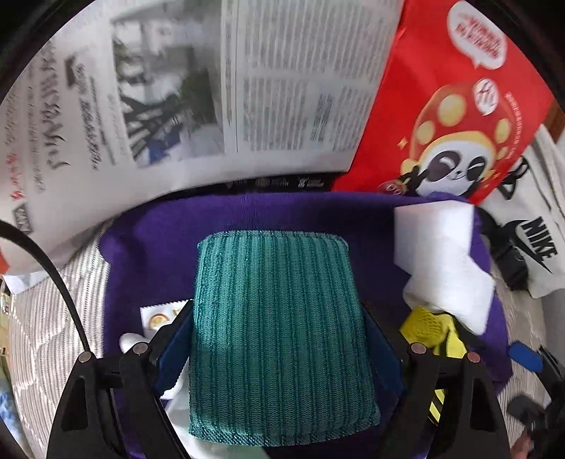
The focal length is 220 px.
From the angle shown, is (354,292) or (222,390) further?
(354,292)

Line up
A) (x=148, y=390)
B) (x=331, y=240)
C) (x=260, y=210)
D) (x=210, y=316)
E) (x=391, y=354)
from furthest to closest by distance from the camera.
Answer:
(x=260, y=210) > (x=331, y=240) > (x=210, y=316) > (x=391, y=354) > (x=148, y=390)

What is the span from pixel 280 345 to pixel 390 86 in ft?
0.522

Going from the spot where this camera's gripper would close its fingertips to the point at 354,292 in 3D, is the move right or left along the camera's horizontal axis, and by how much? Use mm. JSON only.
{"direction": "right", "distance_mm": 39}

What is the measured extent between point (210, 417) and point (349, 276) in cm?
9.7

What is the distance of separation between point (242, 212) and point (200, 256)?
0.048m

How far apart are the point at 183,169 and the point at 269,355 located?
11.8cm

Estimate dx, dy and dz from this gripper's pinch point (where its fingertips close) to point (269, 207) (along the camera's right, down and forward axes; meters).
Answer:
(-0.006, -0.061, 0.016)

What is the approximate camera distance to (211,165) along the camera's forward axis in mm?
128

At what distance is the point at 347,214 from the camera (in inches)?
6.27

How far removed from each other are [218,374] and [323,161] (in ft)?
0.479

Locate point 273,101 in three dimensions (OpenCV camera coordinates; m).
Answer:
(-0.003, -0.081, 0.102)

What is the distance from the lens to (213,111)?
0.328 feet

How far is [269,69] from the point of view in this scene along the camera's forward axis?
8.6 centimetres

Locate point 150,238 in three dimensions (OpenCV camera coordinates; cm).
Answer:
(-9.1, -0.5, 13.4)

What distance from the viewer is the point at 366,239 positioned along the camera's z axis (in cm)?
17.0

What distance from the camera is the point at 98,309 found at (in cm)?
13.0

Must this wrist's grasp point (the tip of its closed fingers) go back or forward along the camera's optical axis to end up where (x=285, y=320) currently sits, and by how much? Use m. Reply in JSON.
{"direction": "back", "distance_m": 0.036}

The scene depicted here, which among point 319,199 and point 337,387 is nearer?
point 337,387

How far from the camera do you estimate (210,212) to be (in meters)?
0.141

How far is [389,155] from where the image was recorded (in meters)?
0.142

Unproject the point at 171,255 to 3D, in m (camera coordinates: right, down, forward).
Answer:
(-0.076, 0.007, 0.140)

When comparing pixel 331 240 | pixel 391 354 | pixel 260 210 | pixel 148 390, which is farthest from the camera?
pixel 260 210

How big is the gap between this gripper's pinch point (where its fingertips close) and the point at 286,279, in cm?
3.1

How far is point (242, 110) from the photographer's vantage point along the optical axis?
0.103 meters

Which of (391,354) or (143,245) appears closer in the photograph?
(391,354)

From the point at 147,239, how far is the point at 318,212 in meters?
0.125
